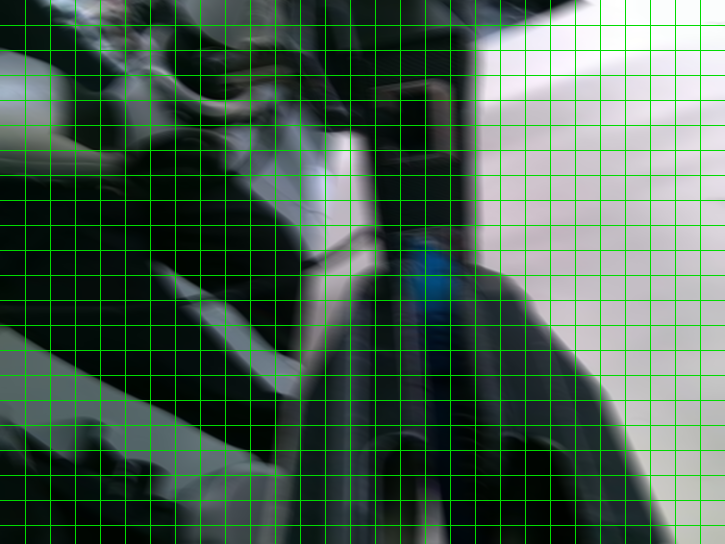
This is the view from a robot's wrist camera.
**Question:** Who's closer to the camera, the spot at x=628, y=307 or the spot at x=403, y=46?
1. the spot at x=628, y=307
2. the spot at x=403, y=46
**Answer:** 2

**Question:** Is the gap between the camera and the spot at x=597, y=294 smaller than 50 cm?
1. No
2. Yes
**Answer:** 2

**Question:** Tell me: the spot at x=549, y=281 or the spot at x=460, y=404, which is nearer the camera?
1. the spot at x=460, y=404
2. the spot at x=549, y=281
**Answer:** 1

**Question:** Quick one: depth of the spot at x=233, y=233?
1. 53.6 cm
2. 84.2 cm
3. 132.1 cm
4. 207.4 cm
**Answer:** 2

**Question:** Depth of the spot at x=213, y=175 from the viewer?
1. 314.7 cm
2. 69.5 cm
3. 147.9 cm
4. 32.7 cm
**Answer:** 4

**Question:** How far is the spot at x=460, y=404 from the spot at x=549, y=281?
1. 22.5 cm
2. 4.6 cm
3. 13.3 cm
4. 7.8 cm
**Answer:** 1

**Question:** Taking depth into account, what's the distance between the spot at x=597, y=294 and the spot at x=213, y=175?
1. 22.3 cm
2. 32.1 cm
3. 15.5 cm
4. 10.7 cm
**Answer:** 1

